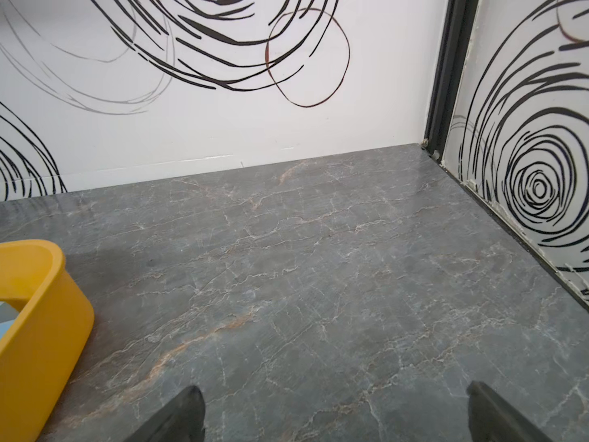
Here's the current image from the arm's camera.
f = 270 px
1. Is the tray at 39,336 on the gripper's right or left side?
left
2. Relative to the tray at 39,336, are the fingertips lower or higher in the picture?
lower
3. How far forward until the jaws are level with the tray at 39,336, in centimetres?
about 6 cm
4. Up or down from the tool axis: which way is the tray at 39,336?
down
